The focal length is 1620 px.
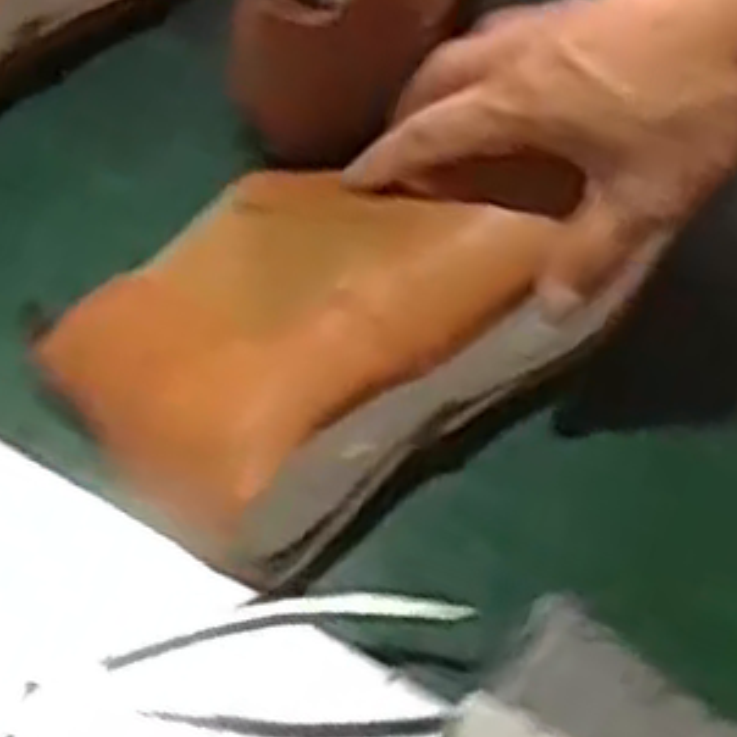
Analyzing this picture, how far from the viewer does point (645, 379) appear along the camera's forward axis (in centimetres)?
65.6

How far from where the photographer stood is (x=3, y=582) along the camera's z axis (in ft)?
1.95

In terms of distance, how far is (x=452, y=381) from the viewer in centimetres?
58.6

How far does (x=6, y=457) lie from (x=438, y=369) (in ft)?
0.54

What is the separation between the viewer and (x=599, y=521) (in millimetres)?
632

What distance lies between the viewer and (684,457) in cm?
64.0

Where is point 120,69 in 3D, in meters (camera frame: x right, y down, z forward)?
(-0.107, -0.129, 0.693)

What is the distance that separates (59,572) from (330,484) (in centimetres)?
10.4

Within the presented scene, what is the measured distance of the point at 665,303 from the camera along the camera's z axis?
2.184ft

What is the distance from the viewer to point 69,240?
2.215 ft

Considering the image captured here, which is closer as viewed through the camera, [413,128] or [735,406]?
[413,128]

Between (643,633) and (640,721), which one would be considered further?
(643,633)

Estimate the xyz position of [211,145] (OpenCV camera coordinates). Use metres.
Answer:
(-0.068, -0.097, 0.698)

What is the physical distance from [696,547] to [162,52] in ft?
1.01

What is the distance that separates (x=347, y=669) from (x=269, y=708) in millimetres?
31

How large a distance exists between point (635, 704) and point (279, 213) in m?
0.22

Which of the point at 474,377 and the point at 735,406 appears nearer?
the point at 474,377

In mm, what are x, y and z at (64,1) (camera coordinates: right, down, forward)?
(-127, -154, 673)

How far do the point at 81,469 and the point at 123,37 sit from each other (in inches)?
7.53

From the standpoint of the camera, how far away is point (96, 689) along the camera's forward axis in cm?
58.3

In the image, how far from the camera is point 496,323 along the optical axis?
1.901ft
